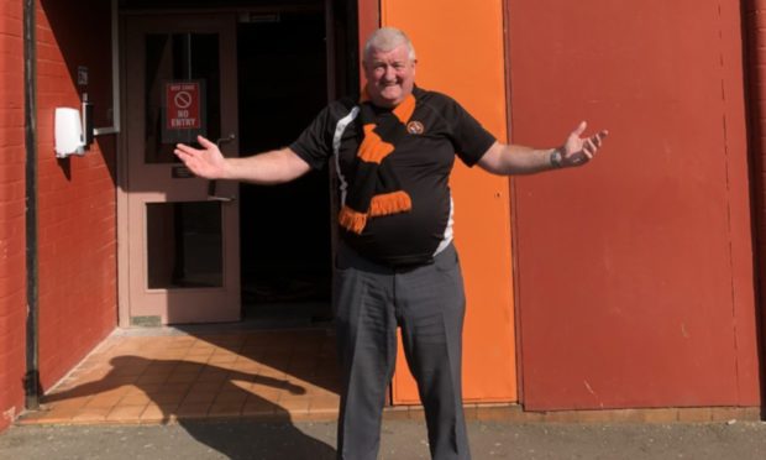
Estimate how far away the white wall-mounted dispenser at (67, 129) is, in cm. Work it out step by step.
Opposite edges: (65, 107), (66, 157)
Real span: about 30.3 cm
Span in pixels = sqrt((66 - 65)^2 + (157 - 107)^2) = 50 px
Focal length: about 750 px
Depth = focal length * real span / span in pixels = 750 * 30.3 / 50 = 454.5 cm
